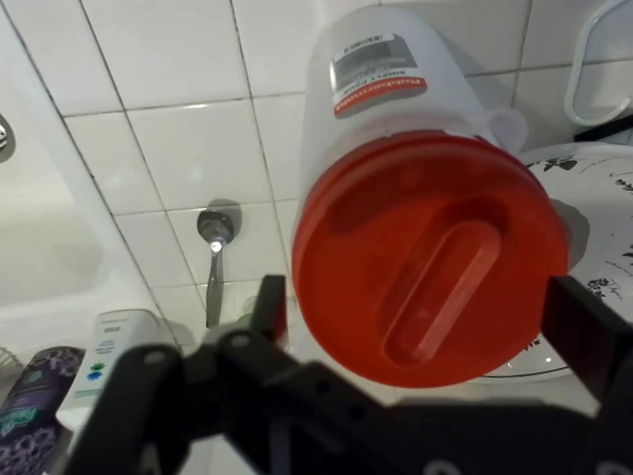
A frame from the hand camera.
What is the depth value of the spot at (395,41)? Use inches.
11.4 inches
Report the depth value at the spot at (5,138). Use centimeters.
68.5 centimeters
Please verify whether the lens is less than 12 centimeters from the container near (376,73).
no
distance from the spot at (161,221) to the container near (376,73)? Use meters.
0.326 meters
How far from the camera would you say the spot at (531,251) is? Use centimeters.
19.5 centimeters
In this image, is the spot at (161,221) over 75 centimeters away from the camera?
no
